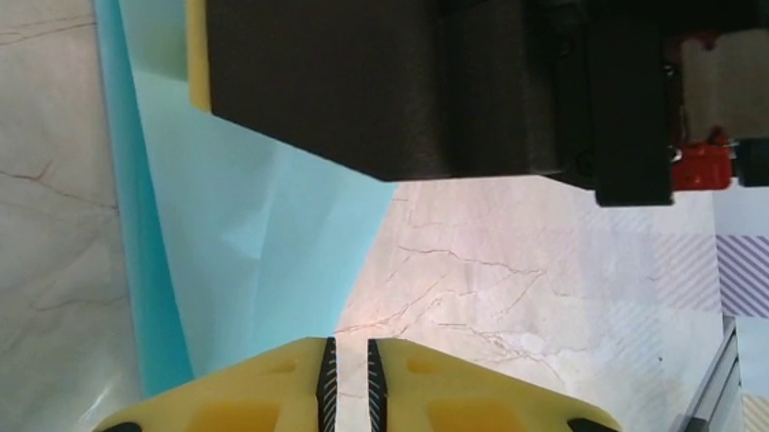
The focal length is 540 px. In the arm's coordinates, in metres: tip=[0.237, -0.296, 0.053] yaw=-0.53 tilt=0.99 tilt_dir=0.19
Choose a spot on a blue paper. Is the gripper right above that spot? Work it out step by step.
Blue paper: at (268, 227)
Spot straight below the gripper: (224, 337)
Offset right in the image ~ 0.011 m
Offset up in the image ~ 0.024 m
Image right, in the arm's axes = (cos(yaw), sin(yaw)) = (cos(-0.53), sin(-0.53)) = (0.863, -0.506)
Image up, in the arm's axes = (-sin(yaw), cos(yaw)) = (0.506, 0.863)
Move = offset right * image right + offset up * image up = 0.011 * (0.863, -0.506) + 0.024 * (0.506, 0.863) = (0.022, 0.015) m
Target = tip + move = (0.237, -0.296) + (0.022, 0.015) = (0.259, -0.281) m
Length of the move = sqrt(0.022**2 + 0.015**2) = 0.027 m
Lined up (within 0.02 m)? 0.027 >= 0.02, so no
